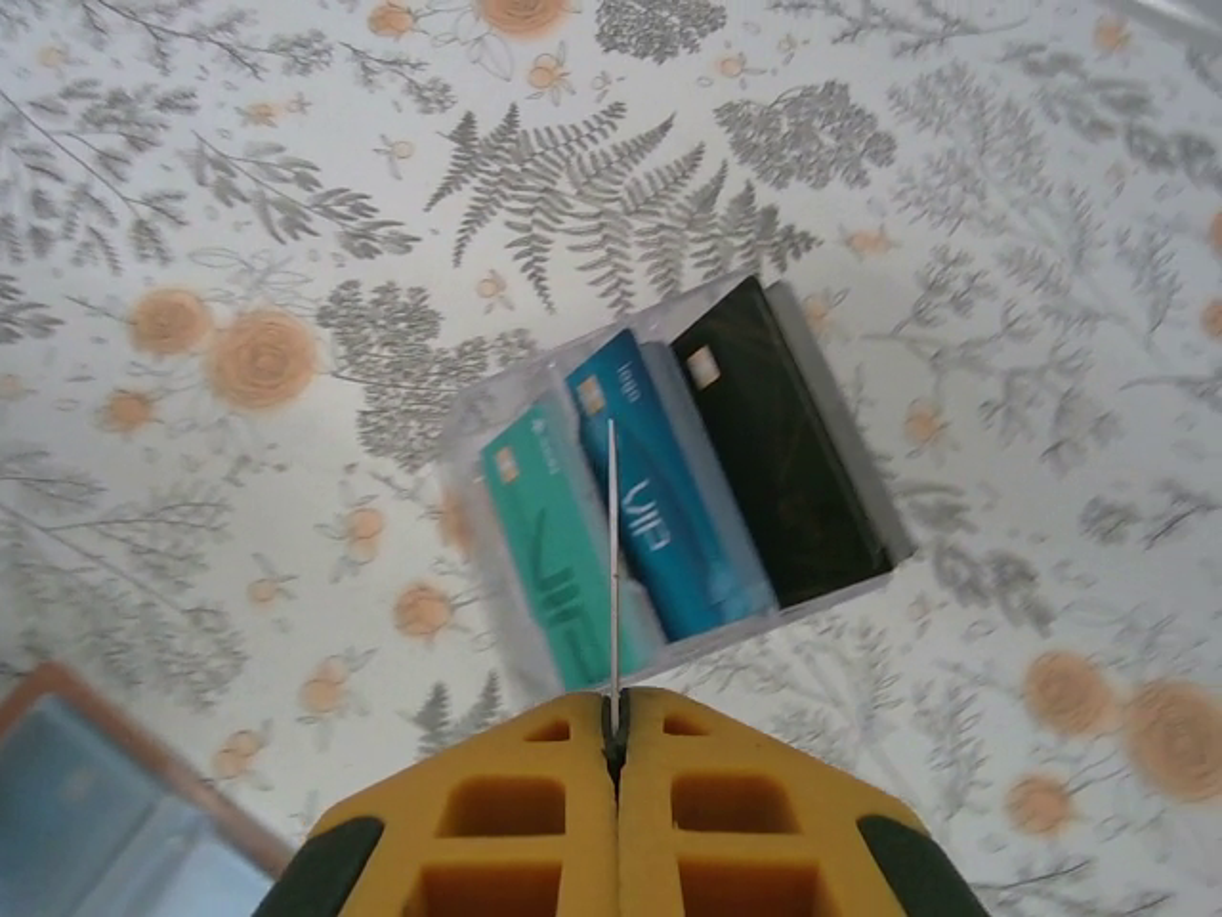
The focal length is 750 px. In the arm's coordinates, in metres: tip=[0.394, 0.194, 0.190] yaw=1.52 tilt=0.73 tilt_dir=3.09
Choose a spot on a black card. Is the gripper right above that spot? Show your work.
Black card: at (816, 543)
Going straight down, the gripper lands at: (618, 688)
Offset right in the picture ~ 0.056 m
Offset up in the picture ~ 0.041 m
Picture right, in the arm's axes = (cos(yaw), sin(yaw)) = (cos(1.52), sin(1.52)) = (0.051, 0.999)
Picture up, in the arm's axes = (-sin(yaw), cos(yaw)) = (-0.999, 0.051)
Move = offset right * picture right + offset up * picture up = 0.056 * (0.051, 0.999) + 0.041 * (-0.999, 0.051) = (-0.038, 0.058) m
Target = tip + move = (0.394, 0.194) + (-0.038, 0.058) = (0.356, 0.252) m
Length of the move = sqrt((-0.038)**2 + 0.058**2) = 0.069 m
Lined up (within 0.02 m)? 0.069 >= 0.02, so no
